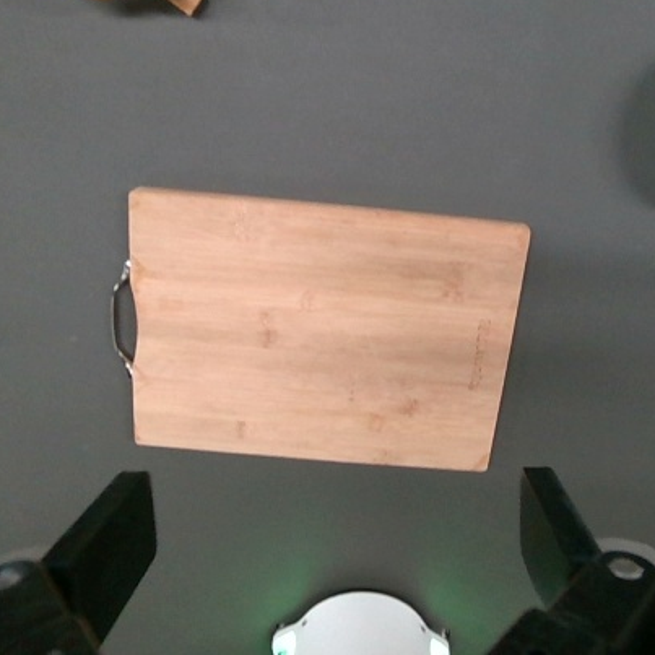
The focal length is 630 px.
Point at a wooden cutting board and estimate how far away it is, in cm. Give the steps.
Pixel: (314, 330)
Edges: (137, 315), (510, 349)
Size in the image = √((510 − 137)² + (349 − 315)²) = 375 px
True size ≈ 32.7 cm
Distance from the camera = focal length × true size ÷ size in the image = 630 × 32.7 ÷ 375 = 54.9 cm
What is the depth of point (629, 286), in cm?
55.2
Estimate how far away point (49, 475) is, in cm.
59.8
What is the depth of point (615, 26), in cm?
49.0
